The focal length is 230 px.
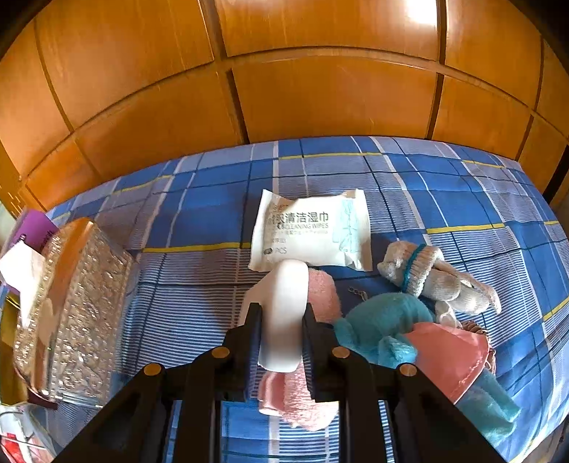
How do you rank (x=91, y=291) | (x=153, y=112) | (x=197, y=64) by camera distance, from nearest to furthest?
(x=91, y=291), (x=197, y=64), (x=153, y=112)

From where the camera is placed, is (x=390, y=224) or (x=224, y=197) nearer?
(x=390, y=224)

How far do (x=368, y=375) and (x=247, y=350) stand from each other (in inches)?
1.83

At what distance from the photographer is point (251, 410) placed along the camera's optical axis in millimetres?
132

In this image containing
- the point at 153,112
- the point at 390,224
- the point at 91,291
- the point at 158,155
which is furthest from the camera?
the point at 158,155

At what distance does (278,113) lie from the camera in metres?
0.363

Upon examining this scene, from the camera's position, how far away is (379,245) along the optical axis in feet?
0.733

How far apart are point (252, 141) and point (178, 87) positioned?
0.583ft

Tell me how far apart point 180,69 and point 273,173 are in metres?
0.250

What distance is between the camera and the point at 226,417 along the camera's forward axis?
12.7cm

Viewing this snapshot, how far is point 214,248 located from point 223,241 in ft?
0.042

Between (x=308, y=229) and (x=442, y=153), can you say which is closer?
(x=308, y=229)

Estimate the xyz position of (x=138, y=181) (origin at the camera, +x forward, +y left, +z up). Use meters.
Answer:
(0.359, 0.279, 0.102)

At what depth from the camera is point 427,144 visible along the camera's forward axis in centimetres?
34.8

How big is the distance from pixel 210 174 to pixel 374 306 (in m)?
0.299

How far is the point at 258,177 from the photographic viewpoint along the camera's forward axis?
31.0 cm

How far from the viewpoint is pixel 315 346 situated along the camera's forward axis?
8.0 centimetres

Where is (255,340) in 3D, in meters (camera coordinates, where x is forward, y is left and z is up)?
(0.088, 0.012, -0.047)

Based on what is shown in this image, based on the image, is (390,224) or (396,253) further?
(390,224)

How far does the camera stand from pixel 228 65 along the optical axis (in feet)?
0.933

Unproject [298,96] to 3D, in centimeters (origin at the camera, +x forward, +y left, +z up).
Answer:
(33.7, -2.6, 23.4)

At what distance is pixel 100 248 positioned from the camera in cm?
15.6

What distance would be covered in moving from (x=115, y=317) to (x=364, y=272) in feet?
0.798
